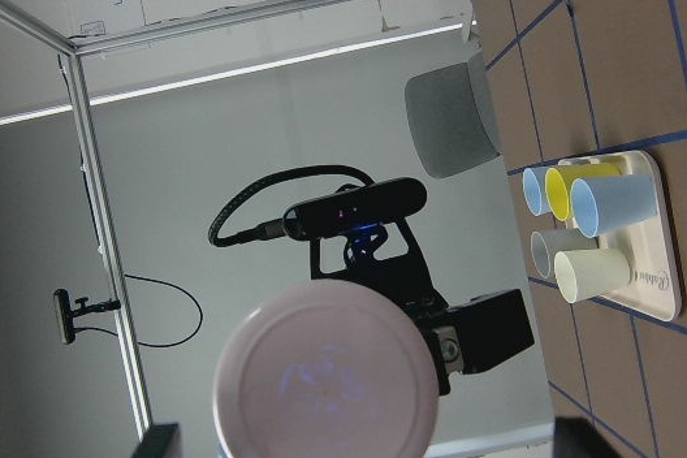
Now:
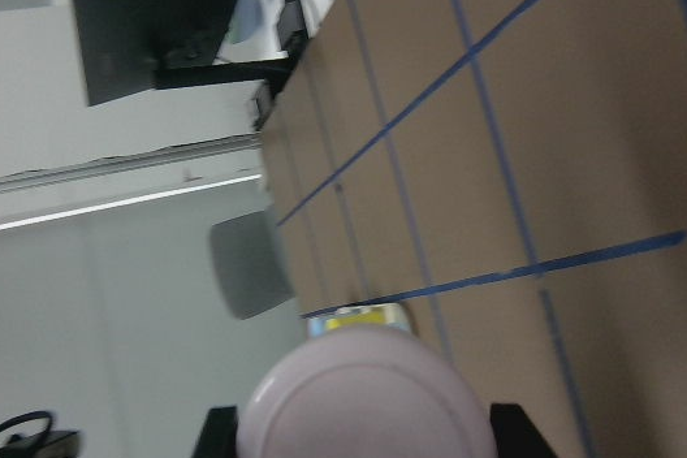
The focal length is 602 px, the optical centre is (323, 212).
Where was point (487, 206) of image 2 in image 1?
out of view
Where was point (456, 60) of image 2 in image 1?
out of view
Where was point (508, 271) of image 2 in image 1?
out of view
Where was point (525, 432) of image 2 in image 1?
on the gripper
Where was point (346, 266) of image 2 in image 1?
[572, 109]
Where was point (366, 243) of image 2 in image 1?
[604, 77]
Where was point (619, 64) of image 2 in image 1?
out of view
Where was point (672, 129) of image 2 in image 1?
out of view
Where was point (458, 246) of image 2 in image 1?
out of view
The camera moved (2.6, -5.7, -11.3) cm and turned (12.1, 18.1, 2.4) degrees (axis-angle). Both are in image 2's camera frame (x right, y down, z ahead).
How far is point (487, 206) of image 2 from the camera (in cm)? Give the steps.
In image 1: out of view, so can't triangulate
Estimated depth ~ 64.7 cm
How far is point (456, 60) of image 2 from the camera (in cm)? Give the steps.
In image 1: out of view, so can't triangulate
Estimated depth ~ 64.8 cm
